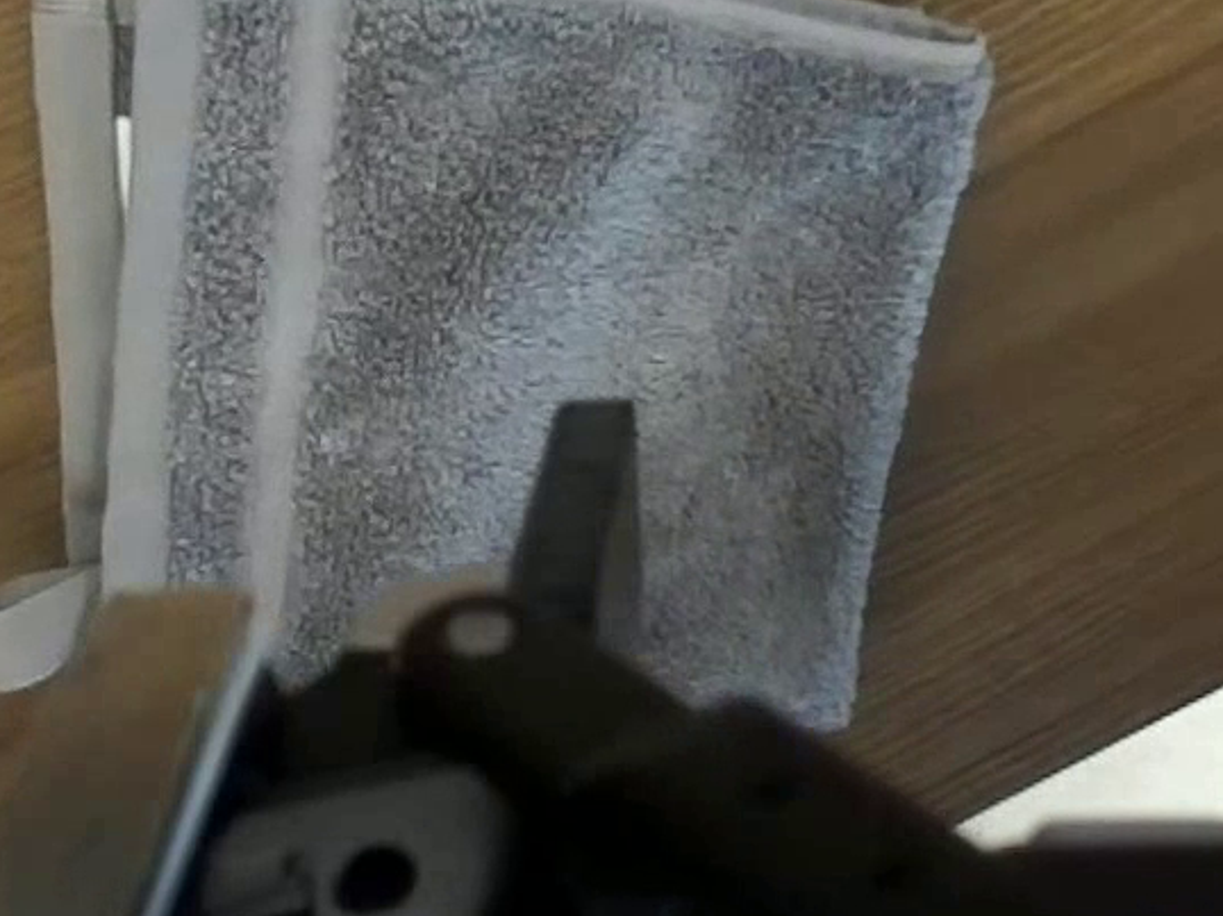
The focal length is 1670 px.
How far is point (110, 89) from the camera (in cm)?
32.9
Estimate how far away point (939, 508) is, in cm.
39.9
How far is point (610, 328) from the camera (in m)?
0.347
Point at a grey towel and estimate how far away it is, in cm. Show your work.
Pixel: (546, 173)
Endpoints: (124, 274), (910, 365)
Size in the image = √((910 − 124)² + (365 − 274)²) = 791 px
True size ≈ 16.0 cm
Distance from the camera = focal length × true size ÷ size in the image = 1670 × 16.0 ÷ 791 = 33.8 cm
